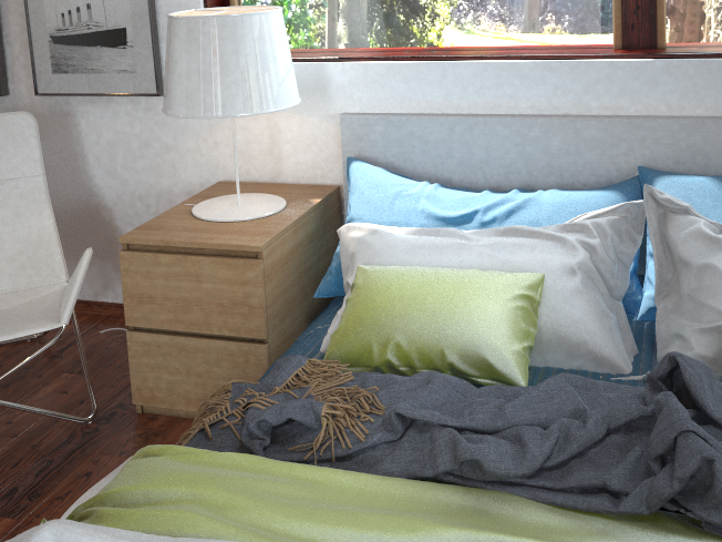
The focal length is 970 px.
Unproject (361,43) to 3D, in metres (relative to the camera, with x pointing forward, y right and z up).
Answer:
(3.06, 0.00, 0.73)

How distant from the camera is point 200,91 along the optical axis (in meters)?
2.59

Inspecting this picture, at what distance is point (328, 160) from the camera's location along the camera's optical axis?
10.1 feet

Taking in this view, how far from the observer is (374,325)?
2.26 metres

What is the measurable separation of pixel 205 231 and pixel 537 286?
93 cm

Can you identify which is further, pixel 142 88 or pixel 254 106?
pixel 142 88

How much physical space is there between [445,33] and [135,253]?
3.79ft

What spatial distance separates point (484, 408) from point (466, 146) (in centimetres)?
123

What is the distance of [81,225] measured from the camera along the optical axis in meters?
3.48

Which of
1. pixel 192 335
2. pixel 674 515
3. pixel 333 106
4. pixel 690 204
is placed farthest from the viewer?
pixel 333 106

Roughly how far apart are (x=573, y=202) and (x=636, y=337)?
410mm

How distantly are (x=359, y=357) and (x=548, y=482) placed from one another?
2.17 feet

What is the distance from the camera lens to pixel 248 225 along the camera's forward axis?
272 centimetres

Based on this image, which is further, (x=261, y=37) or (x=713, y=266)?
(x=261, y=37)

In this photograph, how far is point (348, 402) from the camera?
199 cm

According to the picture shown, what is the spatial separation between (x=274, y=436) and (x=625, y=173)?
133 centimetres

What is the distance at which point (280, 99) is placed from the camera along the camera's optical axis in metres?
2.66

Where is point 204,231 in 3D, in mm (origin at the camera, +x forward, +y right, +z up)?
(2690, -431, 110)

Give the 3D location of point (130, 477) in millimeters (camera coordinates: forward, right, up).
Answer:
(1791, -403, -349)

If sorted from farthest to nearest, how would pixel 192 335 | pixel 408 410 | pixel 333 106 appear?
pixel 333 106, pixel 192 335, pixel 408 410

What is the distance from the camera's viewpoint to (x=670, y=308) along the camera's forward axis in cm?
231

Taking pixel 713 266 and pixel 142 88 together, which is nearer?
pixel 713 266

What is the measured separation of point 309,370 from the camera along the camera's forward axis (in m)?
2.18
